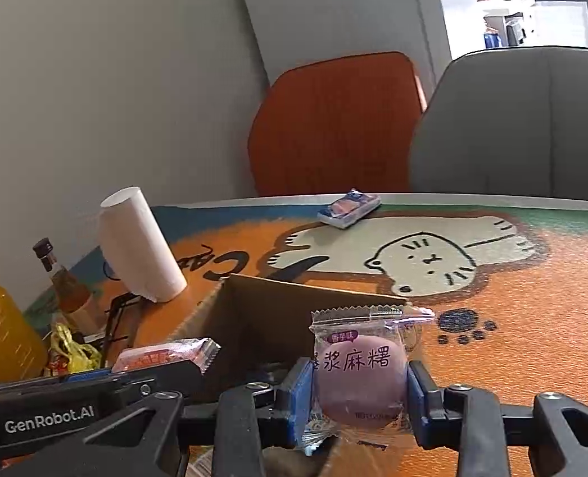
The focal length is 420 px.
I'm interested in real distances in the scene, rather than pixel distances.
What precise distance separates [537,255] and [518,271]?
0.036m

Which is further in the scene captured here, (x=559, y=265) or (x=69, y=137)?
(x=69, y=137)

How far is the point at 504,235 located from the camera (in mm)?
421

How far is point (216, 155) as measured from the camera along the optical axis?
1.067 metres

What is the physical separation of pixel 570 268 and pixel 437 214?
0.626 feet

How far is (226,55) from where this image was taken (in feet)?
3.431

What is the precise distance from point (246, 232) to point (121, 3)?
0.645 m

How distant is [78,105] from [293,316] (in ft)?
2.399

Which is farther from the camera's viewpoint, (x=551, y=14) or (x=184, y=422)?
(x=551, y=14)

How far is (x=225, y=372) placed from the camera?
32.0 centimetres

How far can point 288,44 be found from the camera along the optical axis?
1.031 meters

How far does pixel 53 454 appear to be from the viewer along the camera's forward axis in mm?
61

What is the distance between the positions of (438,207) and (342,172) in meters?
0.473

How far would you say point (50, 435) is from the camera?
113 mm

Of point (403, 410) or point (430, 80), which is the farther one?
point (430, 80)

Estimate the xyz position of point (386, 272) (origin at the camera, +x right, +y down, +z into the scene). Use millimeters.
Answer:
(97, 36, 434)

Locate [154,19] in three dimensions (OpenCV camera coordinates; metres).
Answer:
(-0.347, -0.518, 0.864)

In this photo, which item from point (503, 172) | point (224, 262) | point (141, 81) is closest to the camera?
point (224, 262)

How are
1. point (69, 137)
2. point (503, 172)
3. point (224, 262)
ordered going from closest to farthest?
point (224, 262), point (503, 172), point (69, 137)

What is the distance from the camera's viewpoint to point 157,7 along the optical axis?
86.2 centimetres

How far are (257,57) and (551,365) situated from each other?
1100 millimetres

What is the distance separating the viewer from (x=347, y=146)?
0.945m

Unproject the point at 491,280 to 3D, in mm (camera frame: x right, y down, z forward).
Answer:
(188, 39, 369)
